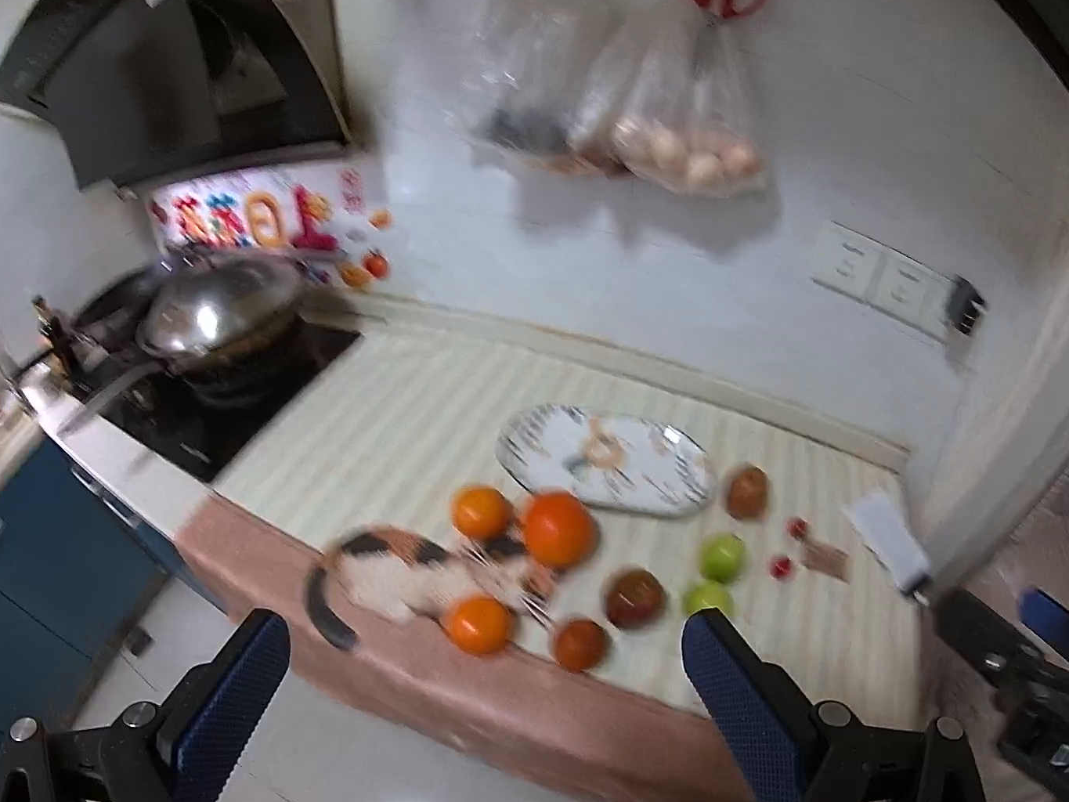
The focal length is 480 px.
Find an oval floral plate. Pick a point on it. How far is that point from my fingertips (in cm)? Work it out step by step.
Where the fingertips would meet: at (483, 596), depth ≈ 13.1 cm
Oval floral plate: at (612, 460), depth ≈ 62.3 cm
Ahead = object depth − fingertip depth = 62.3 − 13.1 = 49.2 cm
Right of the fingertips ≈ 17.1 cm
Down from the fingertips ≈ -4.9 cm
Distance = √(ahead² + right² + down²) = √(49.2² + 17.1² + (-4.9)²) = 52.3 cm
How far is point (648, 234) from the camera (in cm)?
57.6
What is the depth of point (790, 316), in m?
0.55
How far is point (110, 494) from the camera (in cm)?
65.4
